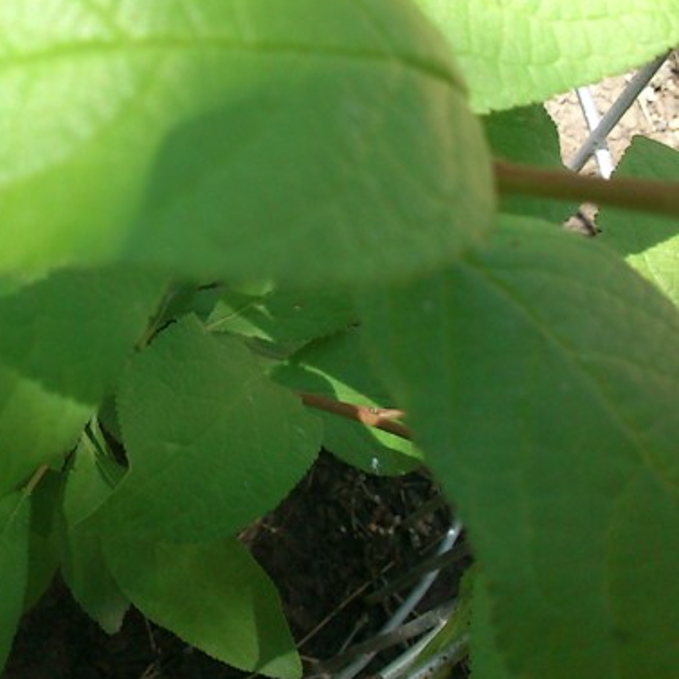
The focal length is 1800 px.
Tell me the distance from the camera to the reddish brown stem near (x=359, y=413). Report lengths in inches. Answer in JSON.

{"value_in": 16.2}

